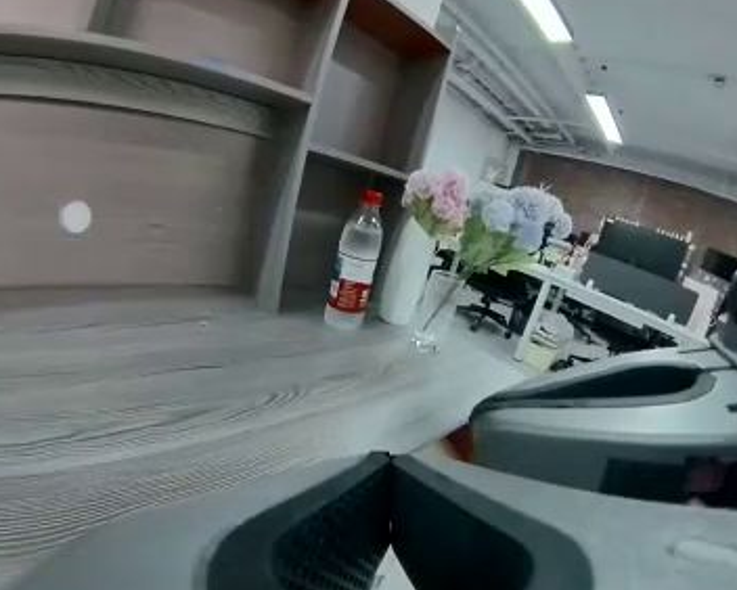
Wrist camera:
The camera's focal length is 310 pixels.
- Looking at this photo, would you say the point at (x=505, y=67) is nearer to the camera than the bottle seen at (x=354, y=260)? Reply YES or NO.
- NO.
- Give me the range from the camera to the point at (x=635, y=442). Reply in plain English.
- Maybe 0.07 metres.
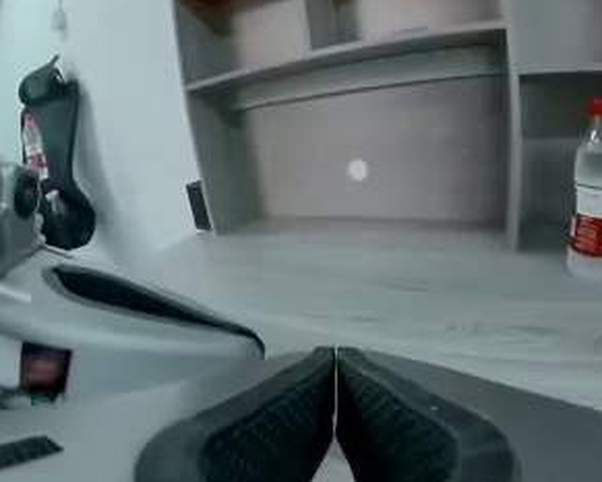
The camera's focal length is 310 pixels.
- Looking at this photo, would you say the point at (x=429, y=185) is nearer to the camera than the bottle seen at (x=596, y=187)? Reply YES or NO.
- NO.
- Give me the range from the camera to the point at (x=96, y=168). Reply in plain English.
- Maybe 1.25 metres.
